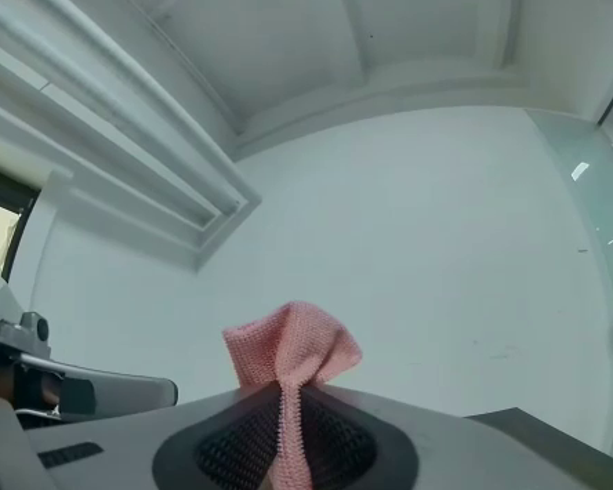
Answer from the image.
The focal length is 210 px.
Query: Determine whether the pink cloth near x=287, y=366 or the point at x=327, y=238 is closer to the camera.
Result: The pink cloth near x=287, y=366
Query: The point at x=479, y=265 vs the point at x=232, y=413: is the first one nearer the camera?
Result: No
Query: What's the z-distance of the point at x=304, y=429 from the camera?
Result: Approximately 0.080 m
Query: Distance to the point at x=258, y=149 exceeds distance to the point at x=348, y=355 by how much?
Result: Approximately 1.717 m
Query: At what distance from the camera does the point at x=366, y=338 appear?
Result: Approximately 0.888 m
